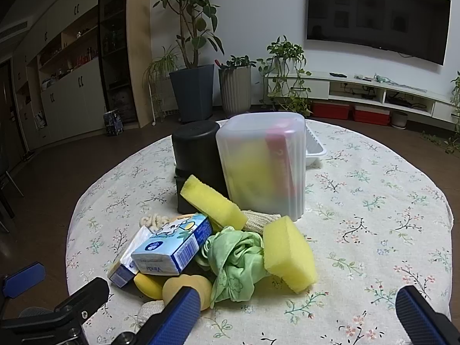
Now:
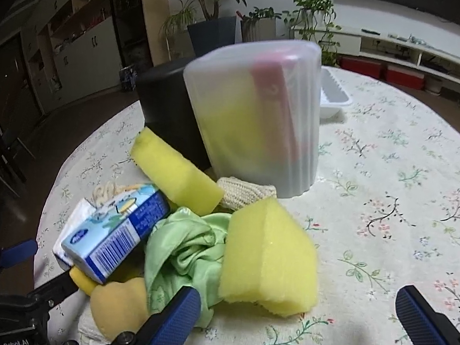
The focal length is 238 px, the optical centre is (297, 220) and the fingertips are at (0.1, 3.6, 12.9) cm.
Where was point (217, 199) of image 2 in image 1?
[243, 223]
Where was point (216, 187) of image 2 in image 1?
[243, 216]
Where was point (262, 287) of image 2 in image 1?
[290, 271]
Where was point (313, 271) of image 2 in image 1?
[313, 265]
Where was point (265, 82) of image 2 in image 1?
[274, 147]
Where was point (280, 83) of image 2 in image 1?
[284, 148]
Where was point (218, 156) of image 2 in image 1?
[239, 196]
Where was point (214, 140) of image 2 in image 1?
[237, 184]
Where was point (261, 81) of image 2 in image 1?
[272, 147]
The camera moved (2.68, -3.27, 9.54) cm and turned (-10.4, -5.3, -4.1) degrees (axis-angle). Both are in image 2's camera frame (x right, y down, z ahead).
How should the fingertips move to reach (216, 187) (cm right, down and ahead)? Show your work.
In image 1: (243, 216)
Lens distortion: small
Corrected for the turn = (243, 216) rotated by (10.4, 5.3, 4.1) degrees = (267, 169)
Parallax in x = 267 - 216 = 51 px
Pixels from centre = 267 - 297 = -30 px
Depth = (focal length × move right - pixels from centre × move ahead) / parallax = (238 × 2.68 - (-30) × 9.54) / 51 = (637.84 - (-286.2)) / 51 = 924.04 / 51 = 18.1 cm
Right of the camera ≈ -6.4 cm
Down from the camera ≈ -2.6 cm
From the fingertips = (right, down, depth) - fingertips = (-6.4, -2.6, 18.1) - (0.1, 3.6, 12.9) = (-6.5, -6.2, 5.2) cm
Between the fingers? no
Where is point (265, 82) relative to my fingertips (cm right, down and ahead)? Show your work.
In image 1: (274, 147)
Lens distortion: too large to triangulate
Estimated depth ≈ 13.8 cm
Right of the camera ≈ -2.1 cm
Down from the camera ≈ -9.2 cm
From the fingertips = (right, down, depth) - fingertips = (-2.1, -9.2, 13.8) - (0.1, 3.6, 12.9) = (-2.2, -12.8, 0.9) cm
Between the fingers? no
